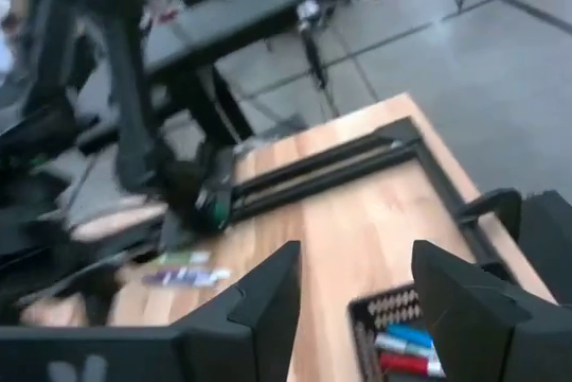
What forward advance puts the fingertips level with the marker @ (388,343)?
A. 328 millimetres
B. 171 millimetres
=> B.
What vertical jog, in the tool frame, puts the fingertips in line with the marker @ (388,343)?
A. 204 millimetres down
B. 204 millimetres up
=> A.
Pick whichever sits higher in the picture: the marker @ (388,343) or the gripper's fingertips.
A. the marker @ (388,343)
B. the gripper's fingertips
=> B.
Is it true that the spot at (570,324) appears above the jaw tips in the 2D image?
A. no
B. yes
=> A.
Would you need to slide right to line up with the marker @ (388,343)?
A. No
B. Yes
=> B.
